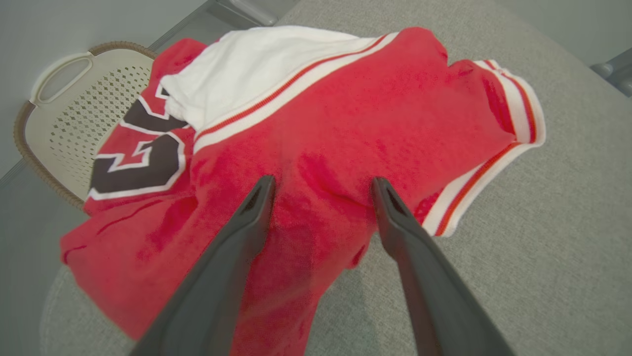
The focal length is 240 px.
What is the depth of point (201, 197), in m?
0.100
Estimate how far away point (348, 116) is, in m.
0.115
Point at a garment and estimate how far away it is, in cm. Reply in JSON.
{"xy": [321, 108], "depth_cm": 11.7}
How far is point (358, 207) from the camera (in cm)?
10.0
